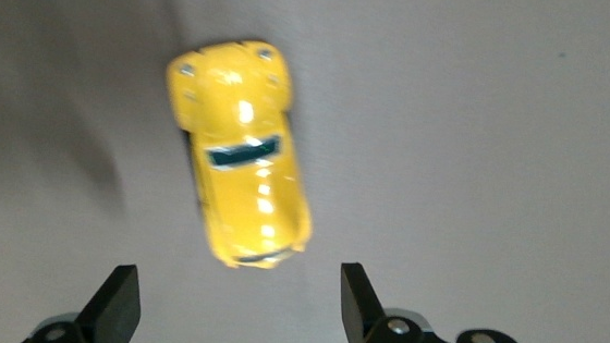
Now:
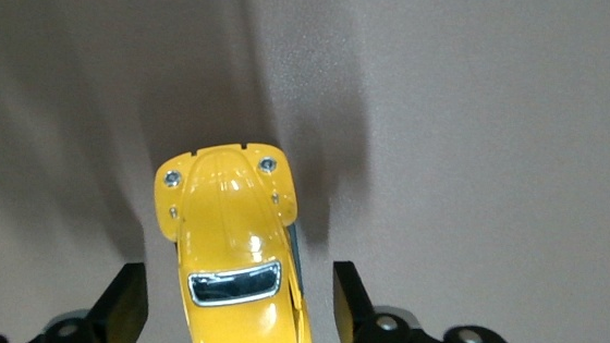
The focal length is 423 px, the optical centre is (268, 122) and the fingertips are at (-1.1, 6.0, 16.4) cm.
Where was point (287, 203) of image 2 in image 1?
[283, 85]
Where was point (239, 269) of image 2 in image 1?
[248, 141]
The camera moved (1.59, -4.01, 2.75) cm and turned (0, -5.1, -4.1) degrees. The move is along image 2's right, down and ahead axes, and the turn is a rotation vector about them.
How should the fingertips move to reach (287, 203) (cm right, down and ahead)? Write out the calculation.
In image 1: (283, 85)
Lens distortion: small
Without the rotation = (283, 85) rotated by (0, 5.1, 4.1) degrees = (324, 87)
Shift in y = 87 - 203 = -116 px
Pixels from centre = 87 - 122 = -35 px
Depth = (focal length × move down - pixels from centre × move ahead) / shift = (423 × (-4.01) - (-35) × 2.75) / (-116) = (-1696.23 - (-96.25)) / (-116) = -1599.98 / (-116) = 13.8 cm
Right of the camera = (x - centre x) × depth / focal length = (287 - 268) × 13.8 / 423 = 0.6 cm
Down from the camera = (y - centre y) × depth / focal length = (203 - 122) × 13.8 / 423 = 2.6 cm
Offset = (right, down, depth) - fingertips = (0.6, 2.6, 13.8) - (-1.1, 6.0, 16.4) = (1.7, -3.4, -2.6) cm
Between the fingers? no
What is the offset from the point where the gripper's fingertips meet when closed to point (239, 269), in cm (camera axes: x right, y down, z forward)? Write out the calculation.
In image 1: (248, 141)
Lens distortion: small
Without the rotation = (248, 141) rotated by (0, 5.1, 4.1) degrees = (284, 141)
Shift in y = 141 - 269 = -128 px
Pixels from centre = 141 - 122 = 19 px
Depth = (focal length × move down - pixels from centre × move ahead) / shift = (423 × (-4.01) - 19 × 2.75) / (-128) = (-1696.23 - 52.25) / (-128) = -1748.48 / (-128) = 13.7 cm
Right of the camera = (x - centre x) × depth / focal length = (239 - 268) × 13.7 / 423 = -0.9 cm
Down from the camera = (y - centre y) × depth / focal length = (269 - 122) × 13.7 / 423 = 4.8 cm
Offset = (right, down, depth) - fingertips = (-0.9, 4.8, 13.7) - (-1.1, 6.0, 16.4) = (0.2, -1.2, -2.7) cm
Between the fingers? maybe
